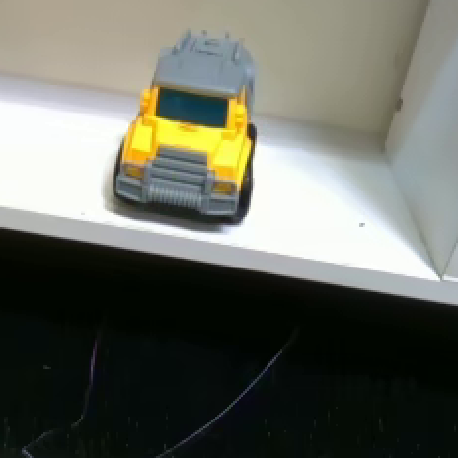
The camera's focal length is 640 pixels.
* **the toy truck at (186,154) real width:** 5.4 centimetres.
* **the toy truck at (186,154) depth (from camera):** 27.8 centimetres.
